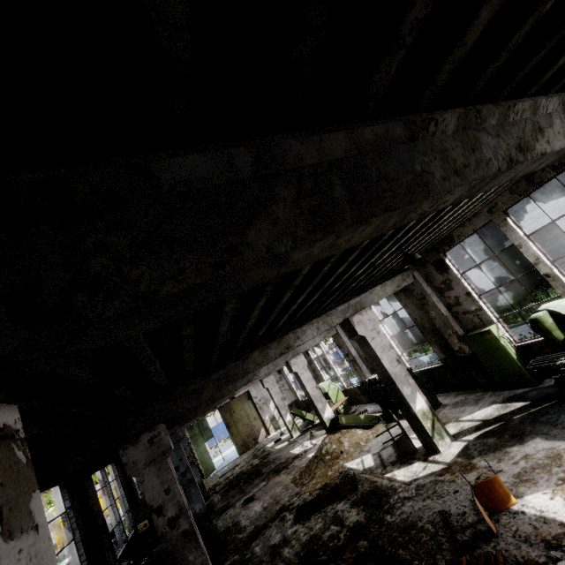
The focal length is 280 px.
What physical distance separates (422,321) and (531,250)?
164 inches

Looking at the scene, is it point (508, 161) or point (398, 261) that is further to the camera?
point (398, 261)

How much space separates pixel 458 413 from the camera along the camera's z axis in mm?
8367

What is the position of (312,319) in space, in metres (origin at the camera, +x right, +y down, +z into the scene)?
(0.96, 1.19, 9.20)

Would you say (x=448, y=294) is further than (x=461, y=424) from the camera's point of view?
Yes

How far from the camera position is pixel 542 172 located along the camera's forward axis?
6.06 metres

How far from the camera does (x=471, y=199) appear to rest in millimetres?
5473

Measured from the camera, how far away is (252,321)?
183 inches

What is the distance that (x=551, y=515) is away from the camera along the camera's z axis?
4012mm

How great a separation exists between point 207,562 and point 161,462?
1.84 meters

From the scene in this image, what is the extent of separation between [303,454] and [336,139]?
14702mm

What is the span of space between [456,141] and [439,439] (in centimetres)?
777

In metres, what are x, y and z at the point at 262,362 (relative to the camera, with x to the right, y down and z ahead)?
(-0.48, 1.94, 6.87)

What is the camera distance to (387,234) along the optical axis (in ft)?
14.1

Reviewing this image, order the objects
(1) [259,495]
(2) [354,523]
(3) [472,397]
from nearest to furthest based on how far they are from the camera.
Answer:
(2) [354,523] → (3) [472,397] → (1) [259,495]

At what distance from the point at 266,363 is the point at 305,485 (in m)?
5.78

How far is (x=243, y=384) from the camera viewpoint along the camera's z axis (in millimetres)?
12219

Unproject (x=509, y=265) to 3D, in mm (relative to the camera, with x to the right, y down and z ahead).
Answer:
(14535, -1101, 18062)

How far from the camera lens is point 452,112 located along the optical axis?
1.64 metres

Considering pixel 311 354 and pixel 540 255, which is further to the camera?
pixel 311 354

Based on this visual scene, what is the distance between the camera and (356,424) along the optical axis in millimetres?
11172

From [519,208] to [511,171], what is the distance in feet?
55.4

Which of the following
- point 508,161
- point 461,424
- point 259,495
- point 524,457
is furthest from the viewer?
point 259,495
